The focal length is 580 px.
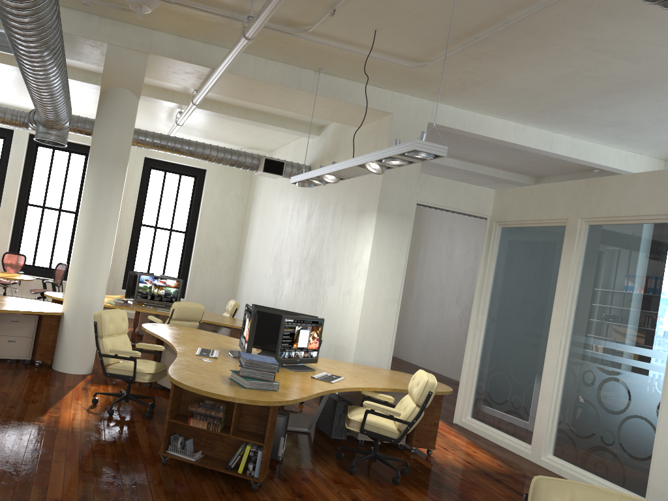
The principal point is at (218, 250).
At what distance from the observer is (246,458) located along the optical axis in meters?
4.56

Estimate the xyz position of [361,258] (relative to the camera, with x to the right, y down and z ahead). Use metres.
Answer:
(2.02, 0.11, 8.15)

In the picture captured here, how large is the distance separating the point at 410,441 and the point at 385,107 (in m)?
4.36

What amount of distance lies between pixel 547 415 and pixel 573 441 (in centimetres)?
38

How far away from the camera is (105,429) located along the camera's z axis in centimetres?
540

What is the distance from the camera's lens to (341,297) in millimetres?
8561

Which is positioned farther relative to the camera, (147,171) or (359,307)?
(147,171)

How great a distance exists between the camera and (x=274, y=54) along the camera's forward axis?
736 cm

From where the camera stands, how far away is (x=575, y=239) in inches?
269

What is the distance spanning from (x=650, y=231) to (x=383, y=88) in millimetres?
3566

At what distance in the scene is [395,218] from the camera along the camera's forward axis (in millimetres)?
8004

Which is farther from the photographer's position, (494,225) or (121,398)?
(494,225)

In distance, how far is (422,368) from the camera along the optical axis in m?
14.0

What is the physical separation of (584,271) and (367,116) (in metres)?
3.41

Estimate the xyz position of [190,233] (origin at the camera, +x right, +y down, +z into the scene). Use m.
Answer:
(-0.71, -0.44, 14.58)

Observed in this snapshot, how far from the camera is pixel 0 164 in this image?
1366cm

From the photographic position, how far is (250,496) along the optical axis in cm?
441

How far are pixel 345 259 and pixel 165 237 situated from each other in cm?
1426

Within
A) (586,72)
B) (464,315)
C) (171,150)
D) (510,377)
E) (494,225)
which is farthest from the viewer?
(464,315)

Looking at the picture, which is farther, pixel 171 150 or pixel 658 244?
pixel 171 150

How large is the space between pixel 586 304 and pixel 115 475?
18.3 ft

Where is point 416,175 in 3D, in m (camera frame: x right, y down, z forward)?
(2.76, -1.05, 8.06)

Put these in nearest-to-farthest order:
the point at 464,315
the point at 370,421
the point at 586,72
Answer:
the point at 370,421 → the point at 586,72 → the point at 464,315
